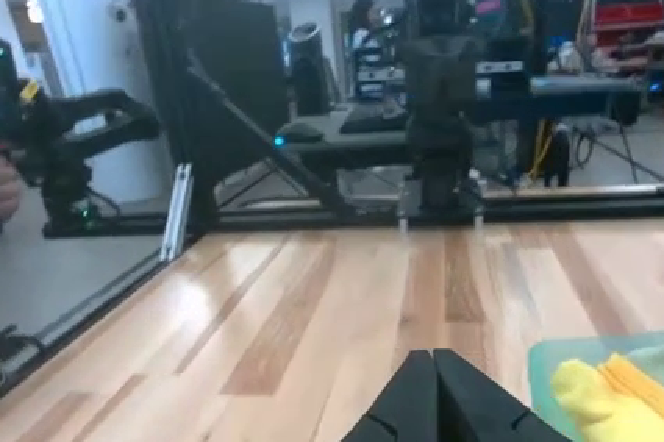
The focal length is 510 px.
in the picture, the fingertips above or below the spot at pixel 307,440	above
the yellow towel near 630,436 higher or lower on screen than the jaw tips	lower
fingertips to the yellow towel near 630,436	0.174 m
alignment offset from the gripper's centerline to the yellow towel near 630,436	0.108 m to the right, then 0.094 m down
